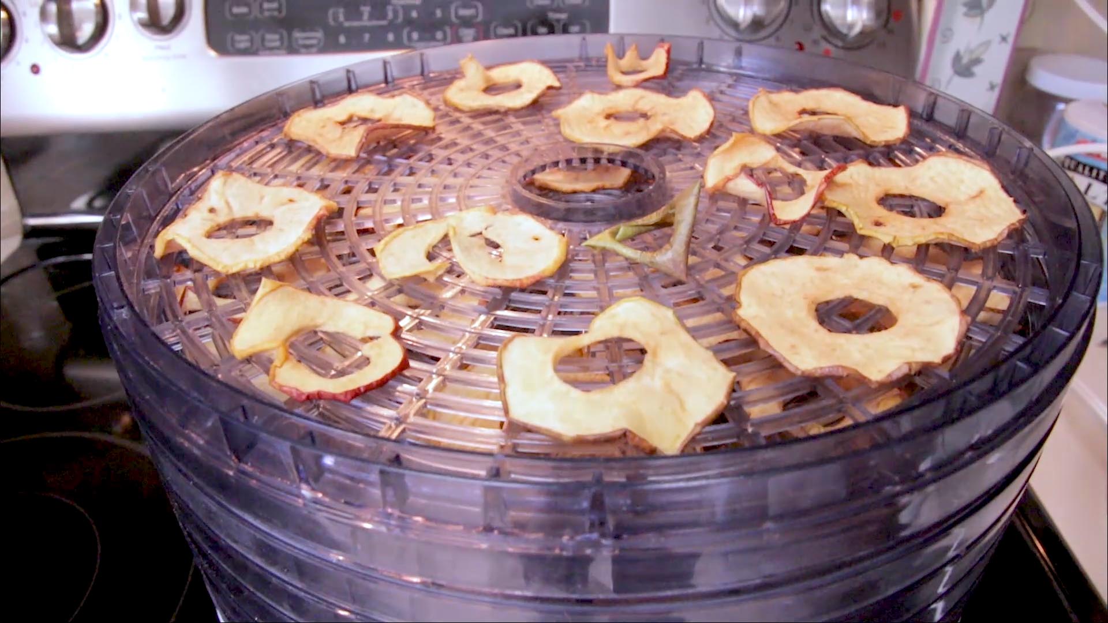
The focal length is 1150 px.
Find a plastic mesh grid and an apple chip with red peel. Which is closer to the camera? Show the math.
Plastic mesh grid: pixel (583, 277), depth ≈ 41.0 cm
Apple chip with red peel: pixel (839, 353), depth ≈ 36.2 cm
Comparison: 36.2 < 41.0
Closer to the camera: apple chip with red peel
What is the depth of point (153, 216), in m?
0.457
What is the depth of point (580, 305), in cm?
39.6
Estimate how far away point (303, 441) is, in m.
0.336
